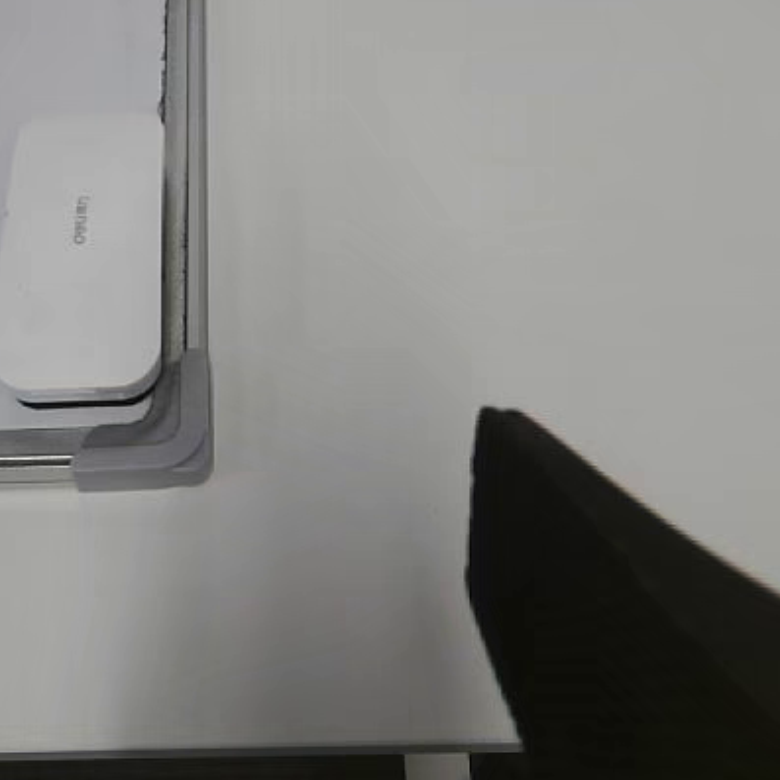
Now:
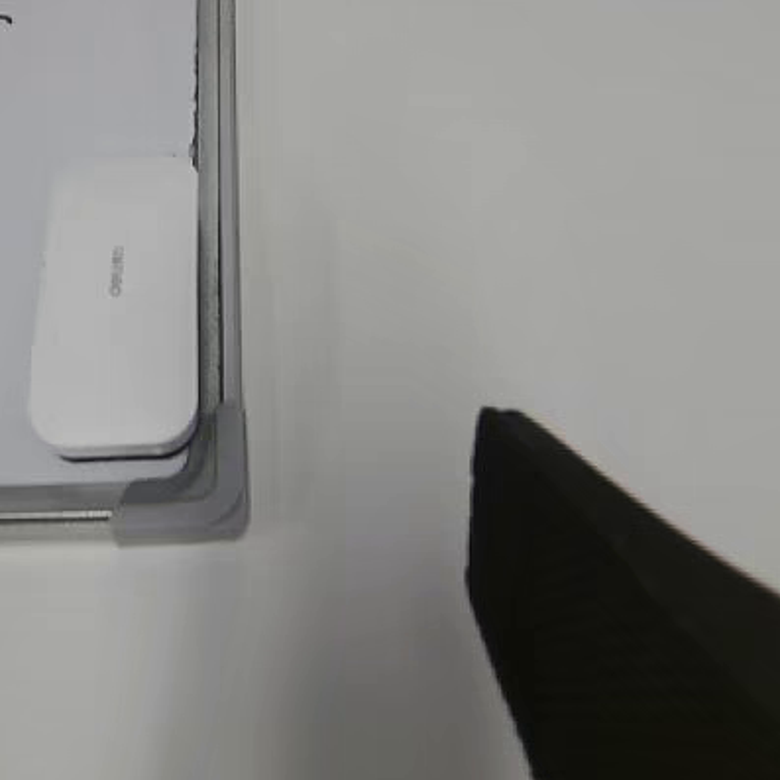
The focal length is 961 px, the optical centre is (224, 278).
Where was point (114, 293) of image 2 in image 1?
[78, 242]
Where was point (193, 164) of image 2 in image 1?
[161, 119]
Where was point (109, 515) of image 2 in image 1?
[70, 460]
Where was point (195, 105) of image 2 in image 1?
[164, 64]
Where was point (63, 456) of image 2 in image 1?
[24, 401]
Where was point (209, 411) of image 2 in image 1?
[173, 360]
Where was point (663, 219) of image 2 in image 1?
[627, 176]
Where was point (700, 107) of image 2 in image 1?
[664, 69]
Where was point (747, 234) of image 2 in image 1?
[710, 191]
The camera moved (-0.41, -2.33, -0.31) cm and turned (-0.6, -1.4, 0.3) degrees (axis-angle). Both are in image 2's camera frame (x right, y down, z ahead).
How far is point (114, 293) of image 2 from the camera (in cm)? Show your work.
In image 1: (78, 242)
Lens distortion: small
Corrected for the turn = (78, 242) rotated by (0.6, 1.4, -0.3) degrees = (102, 233)
Parallax in y = 233 - 293 = -60 px
Pixels from centre = 233 - 278 = -45 px
Depth = (focal length * move down - pixels from centre * move ahead) / parallax = (961 * (-2.33) - (-45) * (-0.31)) / (-60) = (-2239.13 - 13.95) / (-60) = -2253.08 / (-60) = 37.6 cm
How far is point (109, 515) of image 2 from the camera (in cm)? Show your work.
In image 1: (70, 460)
Lens distortion: small
Corrected for the turn = (70, 460) rotated by (0.6, 1.4, -0.3) degrees = (95, 450)
Parallax in y = 450 - 515 = -65 px
Pixels from centre = 450 - 278 = 172 px
Depth = (focal length * move down - pixels from centre * move ahead) / parallax = (961 * (-2.33) - 172 * (-0.31)) / (-65) = (-2239.13 - (-53.32)) / (-65) = -2185.81 / (-65) = 33.6 cm
